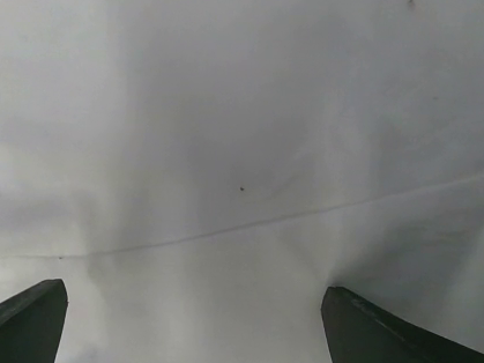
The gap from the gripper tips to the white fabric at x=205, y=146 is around 2.0 in.
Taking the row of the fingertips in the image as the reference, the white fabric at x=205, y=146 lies above it.
